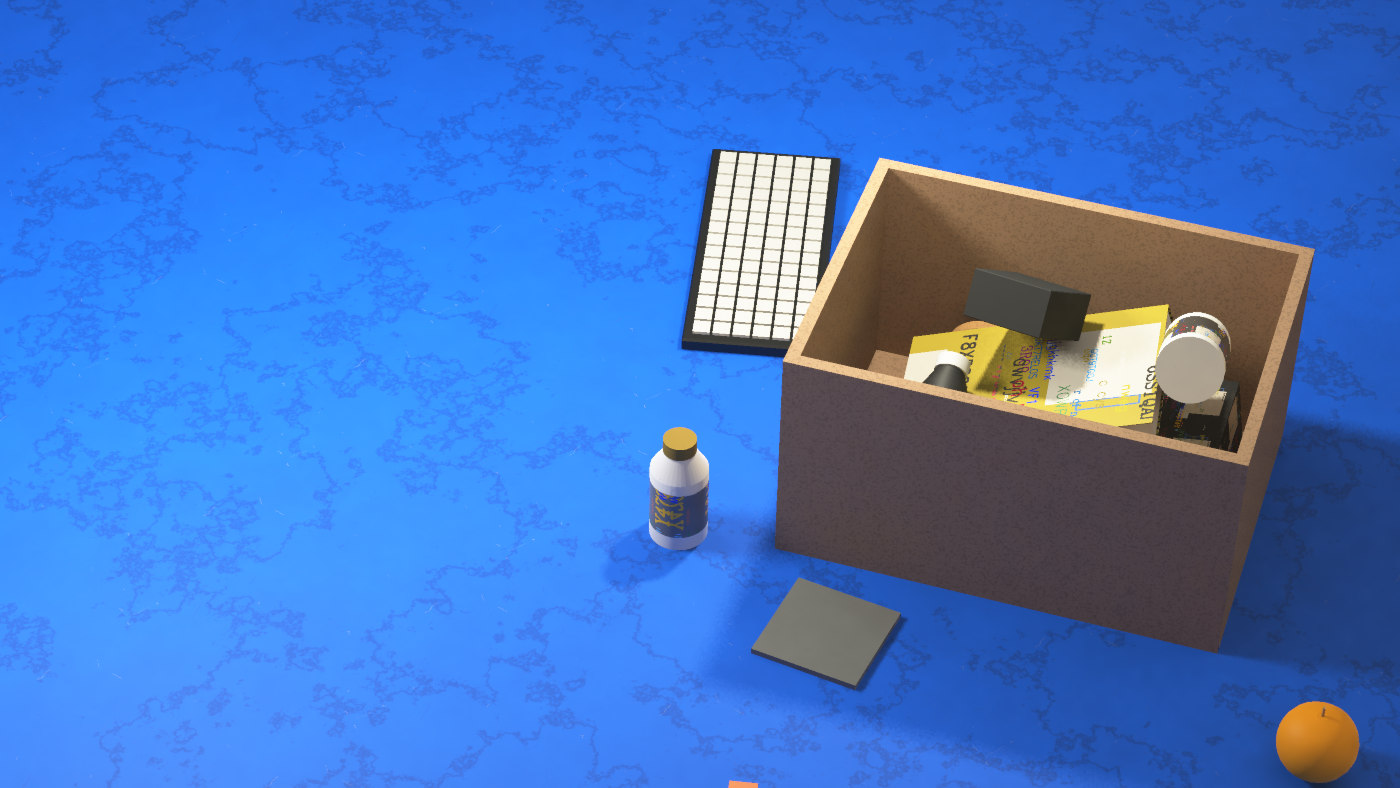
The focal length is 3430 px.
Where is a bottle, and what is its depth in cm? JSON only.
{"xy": [679, 492], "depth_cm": 300.3}
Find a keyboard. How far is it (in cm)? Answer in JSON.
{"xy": [759, 250], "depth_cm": 334.2}
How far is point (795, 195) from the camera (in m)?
3.41
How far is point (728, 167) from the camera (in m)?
3.44
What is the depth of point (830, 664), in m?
2.94
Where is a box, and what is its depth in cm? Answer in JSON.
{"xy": [1027, 304], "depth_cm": 298.2}
